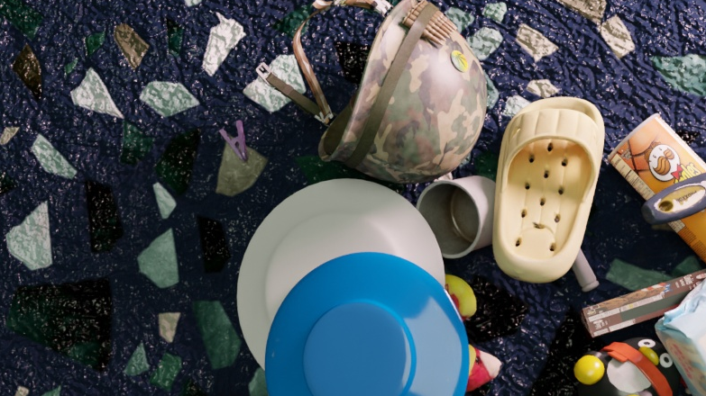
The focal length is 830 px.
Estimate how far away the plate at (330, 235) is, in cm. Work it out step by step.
Edge pixels: (238, 319), (431, 227)
Actual span across the view: about 22.9 cm
Span in the image = sqrt((431 - 238)^2 + (319 - 227)^2) = 214 px
Depth = focal length * actual span / span in the image = 830 * 22.9 / 214 = 88.8 cm
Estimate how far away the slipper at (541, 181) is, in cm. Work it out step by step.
Edge pixels: (553, 97), (543, 282)
Actual span across the view: about 19.4 cm
Span in the image = sqrt((553 - 543)^2 + (282 - 97)^2) = 185 px
Depth = focal length * actual span / span in the image = 830 * 19.4 / 185 = 87.0 cm
